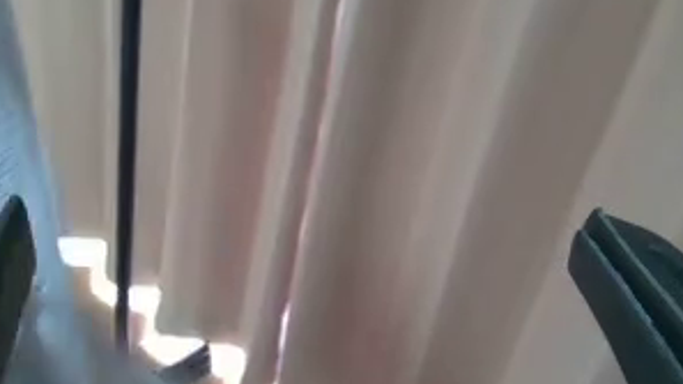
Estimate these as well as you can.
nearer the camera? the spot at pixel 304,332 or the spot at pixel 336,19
Of the spot at pixel 304,332 and the spot at pixel 336,19, the camera is closer to the spot at pixel 336,19.

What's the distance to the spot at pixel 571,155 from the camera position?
From the lens, the spot at pixel 571,155 is about 0.703 meters away.

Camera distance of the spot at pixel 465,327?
The range from the camera to the spot at pixel 465,327 is 0.865 meters.

